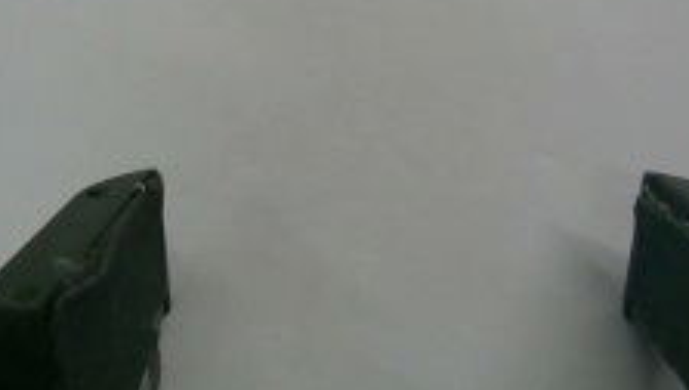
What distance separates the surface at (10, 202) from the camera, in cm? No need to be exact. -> about 12 cm
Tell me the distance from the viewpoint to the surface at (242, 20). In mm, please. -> about 143 mm
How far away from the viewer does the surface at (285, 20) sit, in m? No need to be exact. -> about 0.14 m
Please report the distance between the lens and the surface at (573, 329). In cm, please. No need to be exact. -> about 12 cm
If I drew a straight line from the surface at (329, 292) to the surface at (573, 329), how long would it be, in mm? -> about 44 mm
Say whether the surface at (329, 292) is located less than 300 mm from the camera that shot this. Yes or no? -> yes
